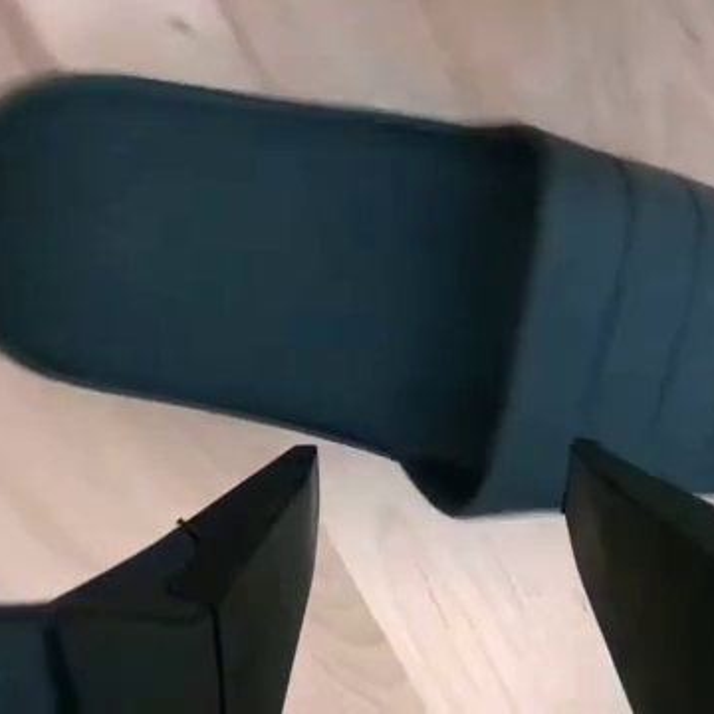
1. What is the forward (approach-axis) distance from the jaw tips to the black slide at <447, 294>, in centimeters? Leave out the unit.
8.2
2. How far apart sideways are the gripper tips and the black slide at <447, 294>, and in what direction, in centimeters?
right: 0.9
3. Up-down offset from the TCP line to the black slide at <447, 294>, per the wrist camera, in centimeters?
up: 0.9
